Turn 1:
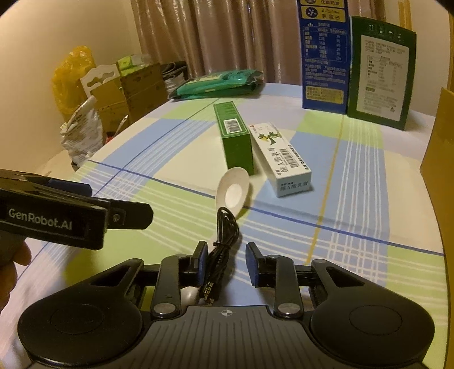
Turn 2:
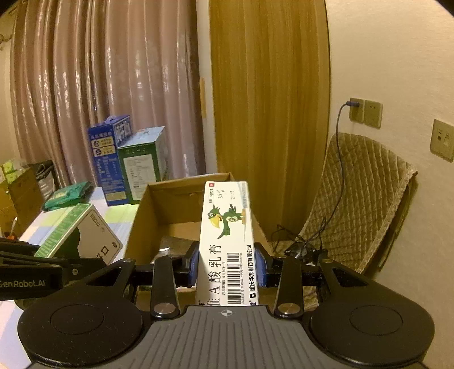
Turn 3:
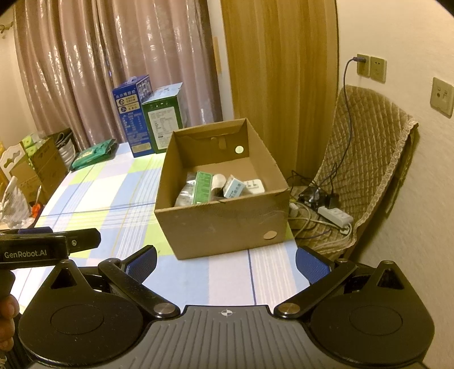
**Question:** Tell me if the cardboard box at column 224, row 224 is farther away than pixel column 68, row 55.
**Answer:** no

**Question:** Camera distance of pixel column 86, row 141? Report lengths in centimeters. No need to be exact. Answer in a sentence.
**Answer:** It's about 160 centimeters away.

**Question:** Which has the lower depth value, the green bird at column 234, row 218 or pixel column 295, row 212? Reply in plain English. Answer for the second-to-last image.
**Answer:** The green bird at column 234, row 218, by the look of it.

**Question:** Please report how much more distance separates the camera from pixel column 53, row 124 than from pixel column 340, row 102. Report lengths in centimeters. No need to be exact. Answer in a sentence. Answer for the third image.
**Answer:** Pixel column 53, row 124 is 76 centimeters farther back.

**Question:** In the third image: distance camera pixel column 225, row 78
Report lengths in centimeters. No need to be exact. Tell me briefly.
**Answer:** About 92 centimeters.

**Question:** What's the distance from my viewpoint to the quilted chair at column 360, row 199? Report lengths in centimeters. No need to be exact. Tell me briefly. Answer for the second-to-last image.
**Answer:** Close to 61 centimeters.

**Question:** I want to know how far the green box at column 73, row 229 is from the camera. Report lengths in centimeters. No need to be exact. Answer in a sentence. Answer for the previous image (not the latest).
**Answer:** That's 14 centimeters.

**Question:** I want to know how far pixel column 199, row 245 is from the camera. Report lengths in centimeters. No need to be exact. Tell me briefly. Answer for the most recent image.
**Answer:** About 37 centimeters.

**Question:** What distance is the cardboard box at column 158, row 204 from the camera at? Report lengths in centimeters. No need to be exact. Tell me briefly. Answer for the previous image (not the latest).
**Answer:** Somewhere near 54 centimeters.

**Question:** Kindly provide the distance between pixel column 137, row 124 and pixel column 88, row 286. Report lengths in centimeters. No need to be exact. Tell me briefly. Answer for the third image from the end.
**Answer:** Straight line: 46 centimeters.

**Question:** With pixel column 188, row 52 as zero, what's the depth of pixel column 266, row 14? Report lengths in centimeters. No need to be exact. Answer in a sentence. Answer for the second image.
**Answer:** Depth difference is -67 centimeters.

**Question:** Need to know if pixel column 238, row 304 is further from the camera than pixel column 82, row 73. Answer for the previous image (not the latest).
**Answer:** no

